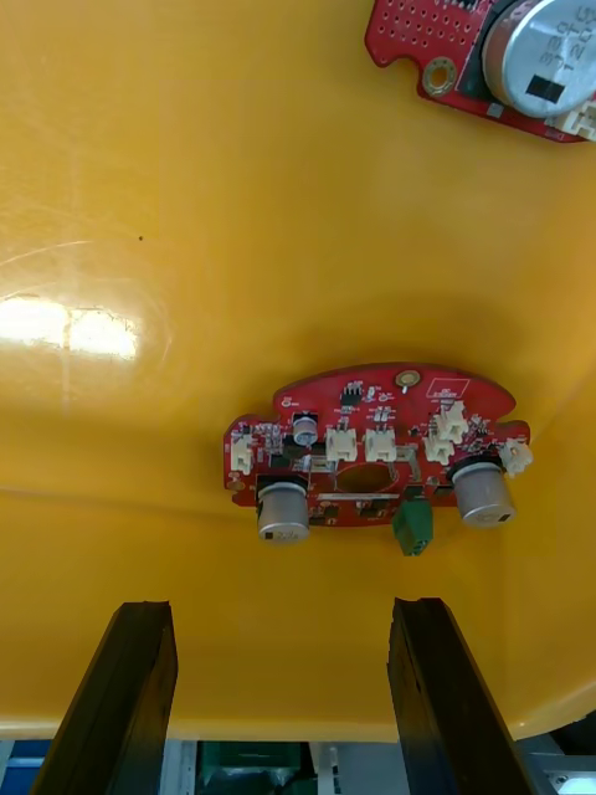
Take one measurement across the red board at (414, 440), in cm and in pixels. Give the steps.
Physical span ≈ 9.0 cm
Edges: (224, 459), (528, 429)
Span in the image = √((528 − 224)² + (459 − 429)²) = 305 px
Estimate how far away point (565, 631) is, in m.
0.142
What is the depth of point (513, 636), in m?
0.160
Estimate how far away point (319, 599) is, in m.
0.169
